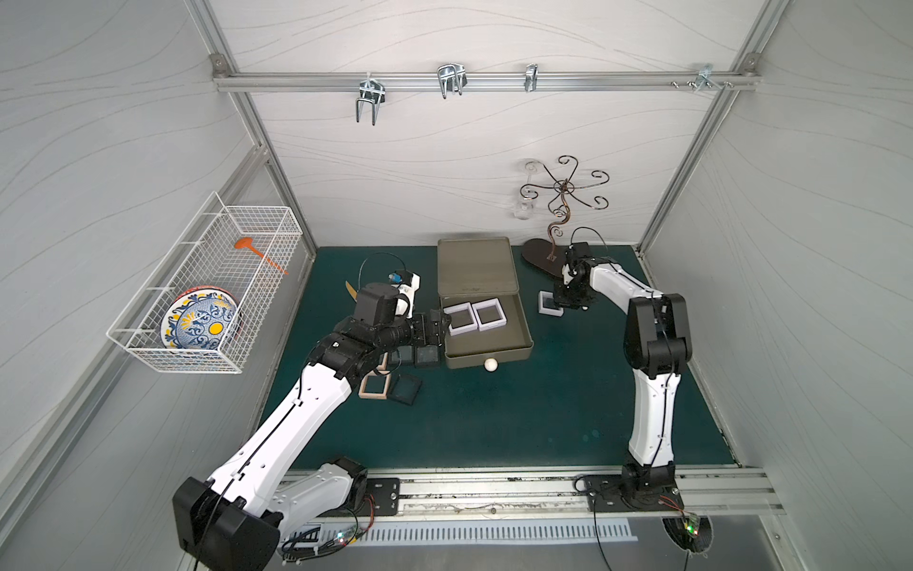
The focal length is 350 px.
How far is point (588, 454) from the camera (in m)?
0.82
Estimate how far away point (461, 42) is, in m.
0.78
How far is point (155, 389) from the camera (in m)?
0.62
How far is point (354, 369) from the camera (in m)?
0.50
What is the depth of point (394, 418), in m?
0.90
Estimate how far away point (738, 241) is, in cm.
85.2
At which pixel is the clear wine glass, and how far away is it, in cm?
(529, 168), 97.4 cm
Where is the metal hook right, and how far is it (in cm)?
(704, 74), 78.0 cm
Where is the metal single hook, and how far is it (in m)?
(530, 83), 0.792 m
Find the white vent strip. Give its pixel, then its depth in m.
(309, 534), 0.731 m
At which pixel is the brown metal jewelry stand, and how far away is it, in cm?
(549, 257), 118.7 cm
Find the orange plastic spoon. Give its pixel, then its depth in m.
(245, 242), 0.799 m
